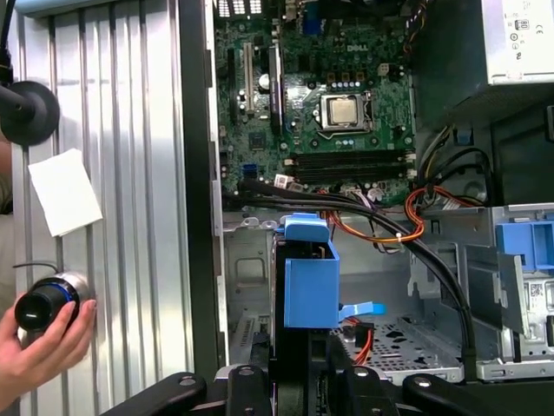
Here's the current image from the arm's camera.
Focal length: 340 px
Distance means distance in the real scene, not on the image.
Going straight from point [265, 137] to point [260, 162] covers 32 millimetres.
Point [117, 199] appears at a camera distance of 439 millimetres.
Of point [445, 331] and point [57, 211], the more remote from the camera is point [57, 211].
The scene depth at point [260, 162] is 426 millimetres.
Relative to the camera, point [265, 137] sits at a depth of 426 millimetres.
Measured from the camera, point [102, 368] is 432 millimetres away.
